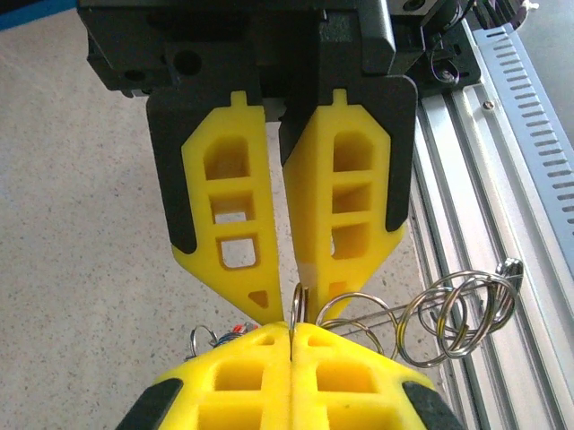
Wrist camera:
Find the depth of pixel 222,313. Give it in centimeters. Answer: Estimated at 33.0 cm.
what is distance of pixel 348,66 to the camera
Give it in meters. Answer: The depth is 0.085 m.
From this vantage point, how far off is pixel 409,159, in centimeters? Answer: Pixel 409,159 sits about 9.3 cm away.
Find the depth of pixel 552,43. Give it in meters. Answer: It's about 0.353 m away.
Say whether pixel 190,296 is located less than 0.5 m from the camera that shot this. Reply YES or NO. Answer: YES
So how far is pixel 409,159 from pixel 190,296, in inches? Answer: I get 11.7 in.
